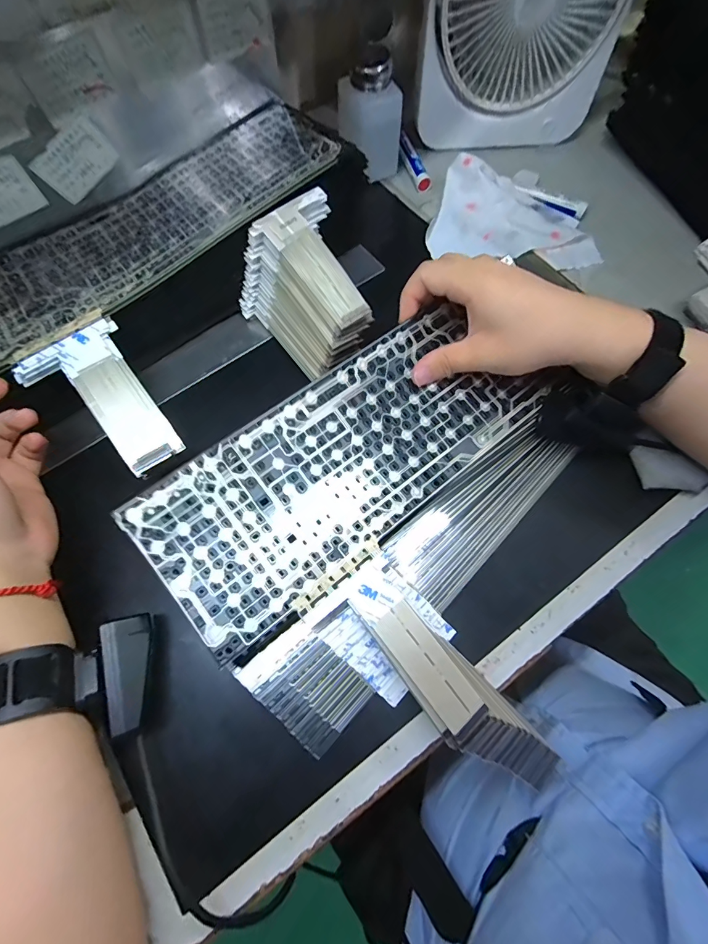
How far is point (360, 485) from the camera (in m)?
0.28
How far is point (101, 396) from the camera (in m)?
0.29
